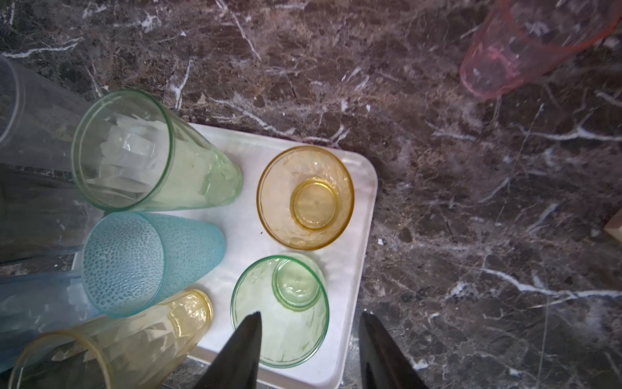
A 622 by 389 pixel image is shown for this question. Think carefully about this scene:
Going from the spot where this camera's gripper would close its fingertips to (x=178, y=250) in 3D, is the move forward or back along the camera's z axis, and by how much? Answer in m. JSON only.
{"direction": "forward", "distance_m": 0.092}

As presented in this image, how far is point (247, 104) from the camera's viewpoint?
0.30m

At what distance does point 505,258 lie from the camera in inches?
9.60

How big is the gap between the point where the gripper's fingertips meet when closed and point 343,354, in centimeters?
20.1

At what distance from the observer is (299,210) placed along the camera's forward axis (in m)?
0.27

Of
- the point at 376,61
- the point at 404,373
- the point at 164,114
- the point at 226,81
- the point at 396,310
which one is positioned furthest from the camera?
the point at 226,81

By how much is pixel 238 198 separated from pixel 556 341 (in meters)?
0.39

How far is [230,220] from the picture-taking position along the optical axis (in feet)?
0.94

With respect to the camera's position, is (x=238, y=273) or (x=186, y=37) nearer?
(x=238, y=273)

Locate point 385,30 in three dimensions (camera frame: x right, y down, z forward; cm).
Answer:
(9.9, -20.2, 28.0)

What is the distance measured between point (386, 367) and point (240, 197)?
0.831 ft

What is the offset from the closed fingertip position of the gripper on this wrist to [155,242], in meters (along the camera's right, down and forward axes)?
(-0.120, -0.020, 0.077)

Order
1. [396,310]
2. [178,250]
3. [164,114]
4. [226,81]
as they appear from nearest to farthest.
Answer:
[164,114]
[178,250]
[396,310]
[226,81]

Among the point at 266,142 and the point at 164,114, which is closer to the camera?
the point at 164,114

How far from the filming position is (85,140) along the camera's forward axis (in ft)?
0.53

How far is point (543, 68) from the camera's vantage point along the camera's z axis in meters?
0.19

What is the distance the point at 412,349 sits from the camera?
249mm

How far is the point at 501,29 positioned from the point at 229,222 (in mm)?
328

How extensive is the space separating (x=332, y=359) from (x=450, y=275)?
16.5cm

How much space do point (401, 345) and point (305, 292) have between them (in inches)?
4.85

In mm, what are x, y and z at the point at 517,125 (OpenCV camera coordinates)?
(242, -80, 252)

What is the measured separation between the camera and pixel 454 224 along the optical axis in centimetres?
25.3

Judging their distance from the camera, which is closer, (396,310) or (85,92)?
(396,310)

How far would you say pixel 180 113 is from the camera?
0.31m

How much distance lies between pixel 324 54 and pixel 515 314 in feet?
1.20

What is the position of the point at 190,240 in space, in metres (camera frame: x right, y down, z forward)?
(-0.111, 0.035, 0.206)

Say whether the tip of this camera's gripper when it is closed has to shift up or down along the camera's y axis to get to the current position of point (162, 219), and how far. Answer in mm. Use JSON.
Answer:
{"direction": "up", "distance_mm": 35}
